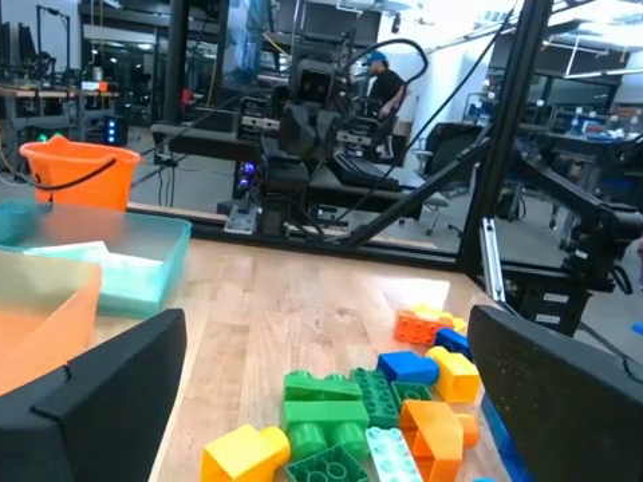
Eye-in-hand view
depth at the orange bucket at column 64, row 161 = 58.0 centimetres
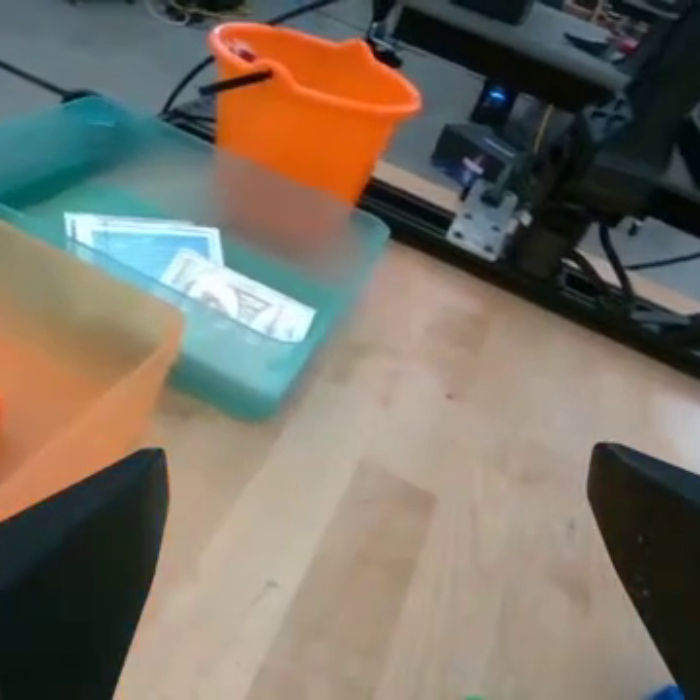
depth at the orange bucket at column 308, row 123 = 43.4 centimetres
